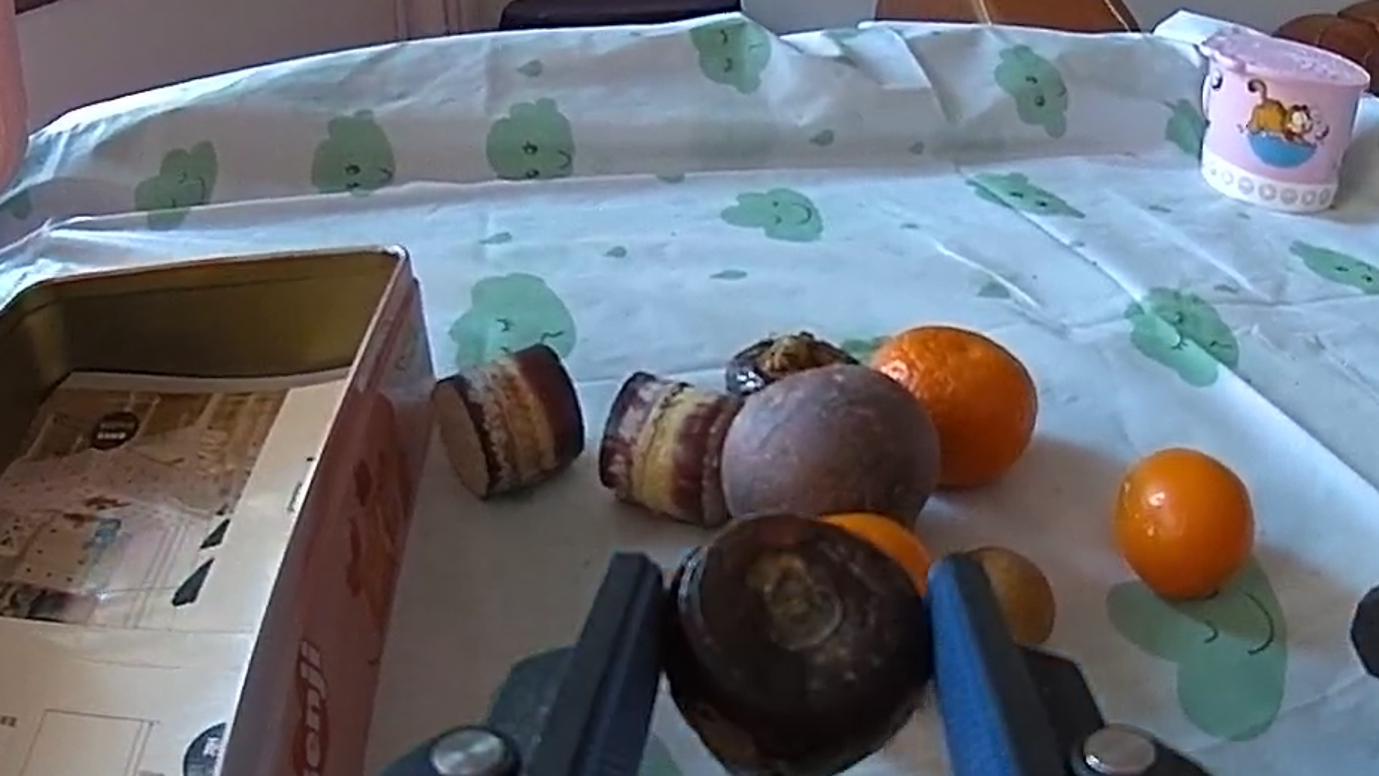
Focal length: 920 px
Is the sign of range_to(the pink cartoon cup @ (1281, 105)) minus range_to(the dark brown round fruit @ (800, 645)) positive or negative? positive
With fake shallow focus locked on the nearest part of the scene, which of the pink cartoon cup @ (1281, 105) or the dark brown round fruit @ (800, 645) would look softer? the pink cartoon cup
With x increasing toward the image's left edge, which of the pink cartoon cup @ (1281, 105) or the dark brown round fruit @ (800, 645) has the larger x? the dark brown round fruit
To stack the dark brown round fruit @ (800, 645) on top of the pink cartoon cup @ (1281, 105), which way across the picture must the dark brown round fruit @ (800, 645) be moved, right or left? right
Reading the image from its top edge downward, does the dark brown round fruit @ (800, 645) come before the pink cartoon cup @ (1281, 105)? no
